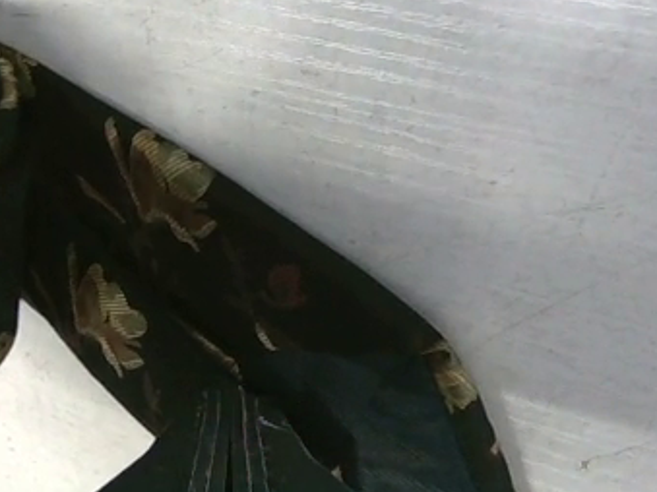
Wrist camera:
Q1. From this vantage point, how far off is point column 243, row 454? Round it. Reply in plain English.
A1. Relative to the camera, point column 243, row 454 sits at a depth of 10 centimeters.

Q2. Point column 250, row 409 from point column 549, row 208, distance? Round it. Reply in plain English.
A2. Between point column 250, row 409 and point column 549, row 208, the distance is 6 centimeters.

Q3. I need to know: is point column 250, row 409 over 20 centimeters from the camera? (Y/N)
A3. N.

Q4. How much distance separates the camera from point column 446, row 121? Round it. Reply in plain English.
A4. The z-distance from the camera to point column 446, row 121 is 13 centimeters.

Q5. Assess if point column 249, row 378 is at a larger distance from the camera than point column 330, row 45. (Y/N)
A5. Y.

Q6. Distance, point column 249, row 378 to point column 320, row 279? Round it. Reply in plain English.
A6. The distance separating point column 249, row 378 and point column 320, row 279 is roughly 3 centimeters.

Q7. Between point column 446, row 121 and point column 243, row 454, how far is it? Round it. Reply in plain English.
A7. The Euclidean distance from point column 243, row 454 to point column 446, row 121 measures 6 centimeters.

